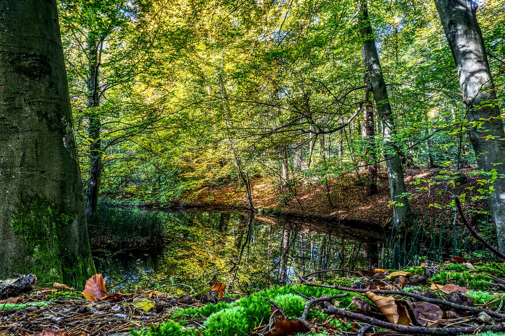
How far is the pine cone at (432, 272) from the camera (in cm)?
153.4
